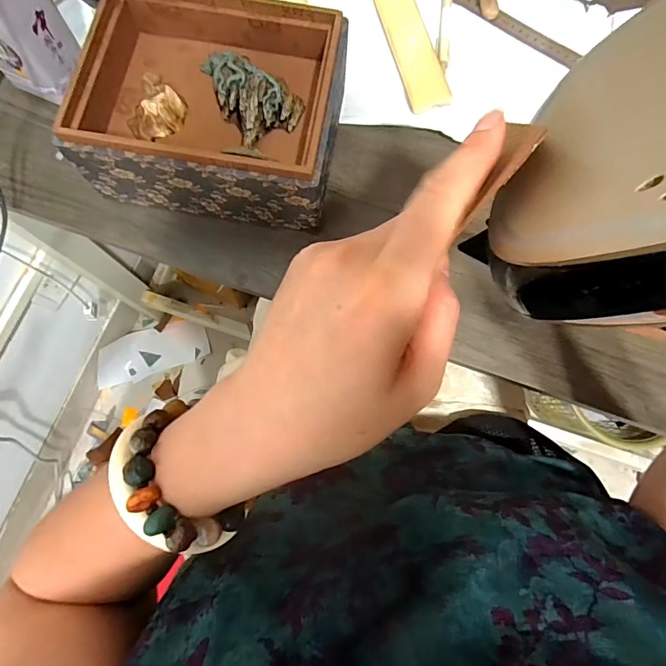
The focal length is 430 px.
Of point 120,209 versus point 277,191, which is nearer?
point 277,191

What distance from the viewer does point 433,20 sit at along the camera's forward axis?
1.564 feet

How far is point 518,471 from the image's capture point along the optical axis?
0.37 meters

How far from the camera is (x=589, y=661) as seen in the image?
190 millimetres

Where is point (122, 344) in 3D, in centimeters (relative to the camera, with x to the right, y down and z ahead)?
(-51.7, 2.8, 107.7)

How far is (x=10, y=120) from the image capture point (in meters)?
0.43

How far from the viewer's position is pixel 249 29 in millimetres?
382

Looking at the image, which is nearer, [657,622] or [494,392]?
[657,622]

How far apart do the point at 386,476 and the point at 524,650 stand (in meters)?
0.16

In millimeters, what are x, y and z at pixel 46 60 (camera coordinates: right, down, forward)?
(-266, -253, 395)

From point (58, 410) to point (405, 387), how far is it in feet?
3.37

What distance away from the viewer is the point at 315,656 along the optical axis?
195mm

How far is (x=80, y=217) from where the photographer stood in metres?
0.43

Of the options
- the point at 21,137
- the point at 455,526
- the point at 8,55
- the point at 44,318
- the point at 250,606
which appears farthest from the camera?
the point at 44,318

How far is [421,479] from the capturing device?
0.36 meters

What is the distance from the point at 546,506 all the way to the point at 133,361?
1.05 metres

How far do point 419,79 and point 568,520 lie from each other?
1.420 ft

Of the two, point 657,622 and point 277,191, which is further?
point 277,191

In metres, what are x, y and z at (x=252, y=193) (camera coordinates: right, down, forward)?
(-0.068, -0.119, 0.366)

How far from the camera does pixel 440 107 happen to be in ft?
1.48

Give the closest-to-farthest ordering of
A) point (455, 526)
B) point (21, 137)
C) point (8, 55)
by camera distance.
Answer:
1. point (455, 526)
2. point (8, 55)
3. point (21, 137)

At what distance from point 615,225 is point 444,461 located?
11.53 inches

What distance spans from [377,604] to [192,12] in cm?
46.7
